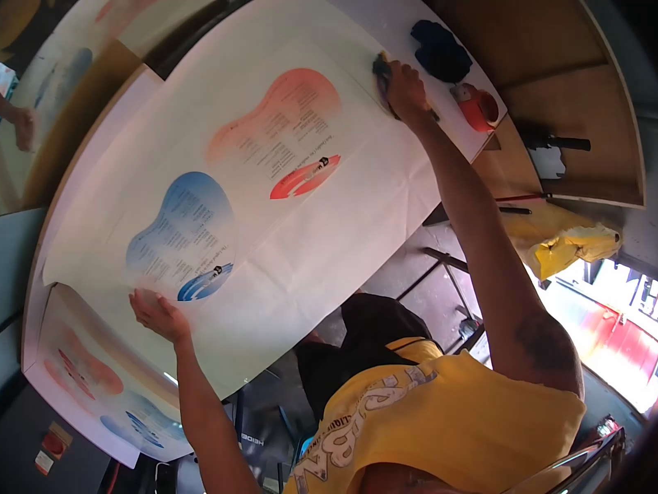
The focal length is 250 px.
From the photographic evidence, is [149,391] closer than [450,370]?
No

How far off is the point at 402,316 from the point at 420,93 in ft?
1.710

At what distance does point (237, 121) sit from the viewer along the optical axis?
1.385ft

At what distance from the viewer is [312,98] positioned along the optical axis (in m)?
0.444

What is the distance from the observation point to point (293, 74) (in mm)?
422

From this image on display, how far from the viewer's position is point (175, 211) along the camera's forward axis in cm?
43.9

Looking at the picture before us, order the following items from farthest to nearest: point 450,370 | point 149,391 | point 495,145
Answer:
point 495,145, point 149,391, point 450,370

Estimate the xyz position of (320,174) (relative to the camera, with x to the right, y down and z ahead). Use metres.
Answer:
(-0.016, -0.142, 0.485)

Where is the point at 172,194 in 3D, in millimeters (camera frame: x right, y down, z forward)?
(-314, -105, 431)

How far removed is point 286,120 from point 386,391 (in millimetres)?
486

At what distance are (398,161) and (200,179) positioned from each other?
0.415 metres

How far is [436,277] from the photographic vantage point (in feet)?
5.002

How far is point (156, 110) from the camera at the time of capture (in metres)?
0.334

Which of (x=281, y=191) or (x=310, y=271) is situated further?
(x=310, y=271)

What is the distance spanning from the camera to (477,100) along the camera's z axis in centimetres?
45.7

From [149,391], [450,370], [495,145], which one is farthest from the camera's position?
[495,145]

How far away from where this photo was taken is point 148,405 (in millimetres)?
484

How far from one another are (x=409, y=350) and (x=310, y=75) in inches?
24.97

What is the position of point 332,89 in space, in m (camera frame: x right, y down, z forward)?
(0.015, -0.323, 0.448)

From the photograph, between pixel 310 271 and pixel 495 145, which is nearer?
pixel 310 271

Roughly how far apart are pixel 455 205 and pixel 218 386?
690 millimetres

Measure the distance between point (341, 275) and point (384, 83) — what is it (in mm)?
434

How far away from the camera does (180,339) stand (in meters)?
0.445
